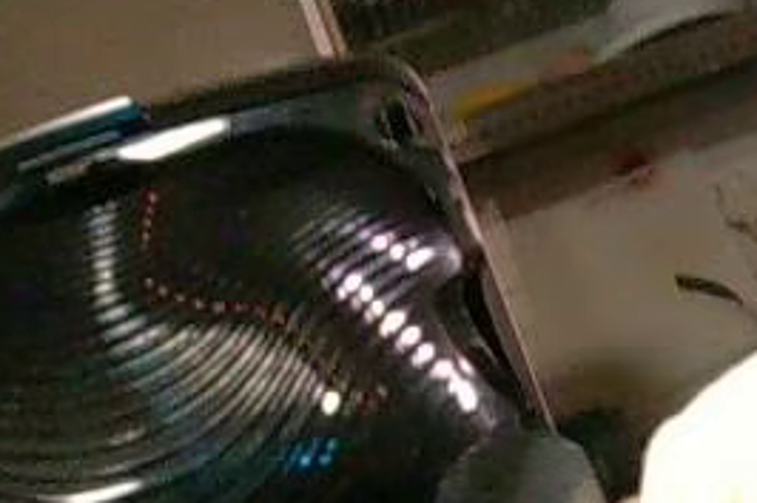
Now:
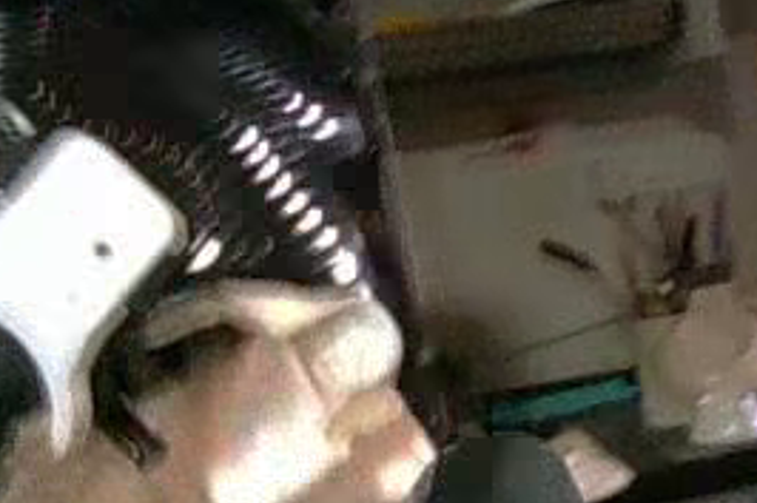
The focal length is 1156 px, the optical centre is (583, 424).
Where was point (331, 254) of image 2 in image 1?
[448, 385]
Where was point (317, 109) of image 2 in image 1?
[409, 239]
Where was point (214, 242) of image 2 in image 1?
[333, 395]
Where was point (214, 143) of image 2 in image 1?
[318, 294]
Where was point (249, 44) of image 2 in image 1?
[334, 185]
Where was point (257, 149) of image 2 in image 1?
[359, 293]
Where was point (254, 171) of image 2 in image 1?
[360, 316]
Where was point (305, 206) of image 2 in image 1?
[415, 340]
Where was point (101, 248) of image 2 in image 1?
moved
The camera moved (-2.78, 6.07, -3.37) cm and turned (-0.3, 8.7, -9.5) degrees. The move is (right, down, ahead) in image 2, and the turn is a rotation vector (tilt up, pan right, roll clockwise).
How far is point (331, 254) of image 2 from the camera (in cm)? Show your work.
Same point in image 1: (448, 385)
Lens distortion: small
Corrected for the turn = (448, 385) rotated by (0.3, -8.7, 9.5) degrees = (275, 340)
Disparity in y = 340 − 254 = 86 px
Pixels from centre = 340 − 424 = -84 px
Depth = (focal length × move down − pixels from centre × move ahead) ÷ disparity = (1156 × 6.07 − (-84) × (-3.37)) ÷ 86 = (7016.92 − 283.08) ÷ 86 = 6733.84 ÷ 86 = 78.3 cm
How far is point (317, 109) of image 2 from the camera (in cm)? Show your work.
Same point in image 1: (409, 239)
Lens distortion: small
Corrected for the turn = (409, 239) rotated by (0.3, -8.7, 9.5) degrees = (260, 185)
Disparity in y = 185 − 109 = 76 px
Pixels from centre = 185 − 424 = -239 px
Depth = (focal length × move down − pixels from centre × move ahead) ÷ disparity = (1156 × 6.07 − (-239) × (-3.37)) ÷ 76 = (7016.92 − 805.43) ÷ 76 = 6211.49 ÷ 76 = 81.7 cm
